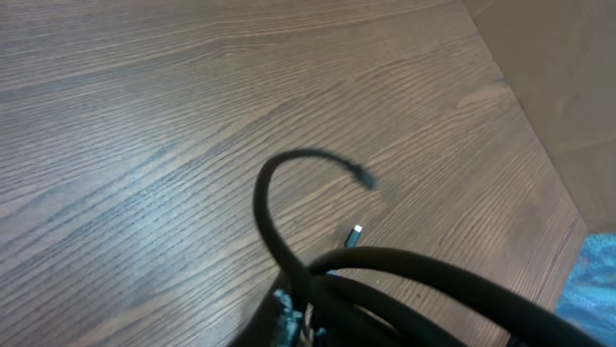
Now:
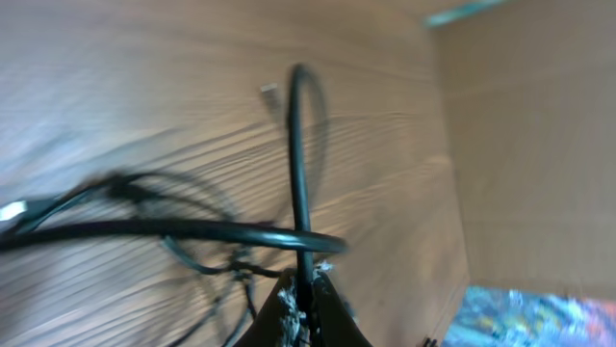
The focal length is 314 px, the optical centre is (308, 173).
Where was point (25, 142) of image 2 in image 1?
out of view
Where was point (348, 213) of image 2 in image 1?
[336, 205]
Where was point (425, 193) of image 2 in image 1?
[469, 142]
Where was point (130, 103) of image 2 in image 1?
out of view
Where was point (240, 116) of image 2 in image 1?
[138, 148]
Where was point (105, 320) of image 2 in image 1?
out of view
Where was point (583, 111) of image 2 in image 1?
out of view
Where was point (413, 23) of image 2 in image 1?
out of view
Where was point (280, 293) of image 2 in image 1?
on the gripper
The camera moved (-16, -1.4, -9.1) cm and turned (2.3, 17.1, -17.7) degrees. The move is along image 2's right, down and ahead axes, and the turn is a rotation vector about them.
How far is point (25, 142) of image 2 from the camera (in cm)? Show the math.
In image 1: out of view, so can't triangulate
Estimated depth ≈ 19.9 cm
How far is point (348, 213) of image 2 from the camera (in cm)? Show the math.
In image 1: (336, 205)
Lens distortion: small
Corrected for the turn = (336, 205) rotated by (-2.3, -17.1, 17.7) degrees = (229, 211)
Shift in x = 229 − 348 = -119 px
Pixels from centre = 229 − 308 = -79 px
Depth = (focal length × move right − pixels from centre × move ahead) ÷ shift = (314 × (-16) − (-79) × (-9.1)) ÷ (-119) = (-5024 − 718.9) ÷ (-119) = -5742.9 ÷ (-119) = 48.3 cm
